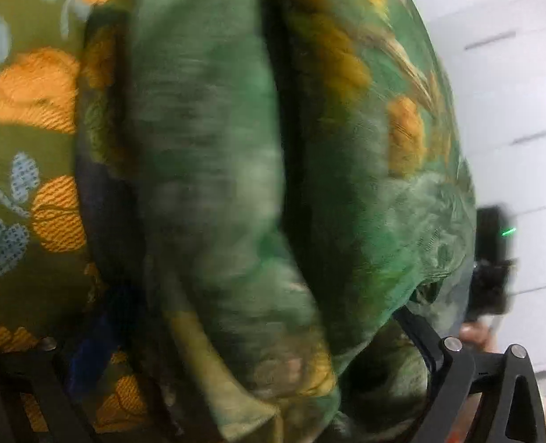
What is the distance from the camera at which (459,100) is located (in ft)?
4.30

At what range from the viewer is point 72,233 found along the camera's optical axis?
0.231 ft

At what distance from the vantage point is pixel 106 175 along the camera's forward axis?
77 mm

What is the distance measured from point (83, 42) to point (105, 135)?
0.168ft

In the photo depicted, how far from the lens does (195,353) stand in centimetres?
6.7

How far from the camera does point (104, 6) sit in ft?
0.25

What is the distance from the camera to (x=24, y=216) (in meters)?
0.06

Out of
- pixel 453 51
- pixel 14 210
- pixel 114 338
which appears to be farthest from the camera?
pixel 453 51

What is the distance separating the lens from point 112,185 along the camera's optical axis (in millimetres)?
78

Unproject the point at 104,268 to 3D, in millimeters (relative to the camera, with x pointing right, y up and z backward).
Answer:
(-57, -17, -80)

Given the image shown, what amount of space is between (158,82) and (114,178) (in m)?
0.04

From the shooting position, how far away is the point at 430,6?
51.22 inches

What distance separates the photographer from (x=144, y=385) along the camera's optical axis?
83 mm

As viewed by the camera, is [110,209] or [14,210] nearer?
[14,210]

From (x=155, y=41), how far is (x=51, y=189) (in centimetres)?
5.5

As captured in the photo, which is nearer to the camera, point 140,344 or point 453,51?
point 140,344

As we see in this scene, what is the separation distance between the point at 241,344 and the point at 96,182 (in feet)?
0.22

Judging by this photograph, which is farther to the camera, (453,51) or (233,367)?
(453,51)

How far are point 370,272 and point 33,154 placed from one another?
0.11 meters

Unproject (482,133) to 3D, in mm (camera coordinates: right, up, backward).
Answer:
(1225, 481, -1190)

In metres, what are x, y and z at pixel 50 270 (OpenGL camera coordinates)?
(-0.067, -0.016, -0.063)

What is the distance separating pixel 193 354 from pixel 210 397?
0.049 ft

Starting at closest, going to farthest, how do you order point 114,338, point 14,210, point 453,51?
point 14,210 → point 114,338 → point 453,51
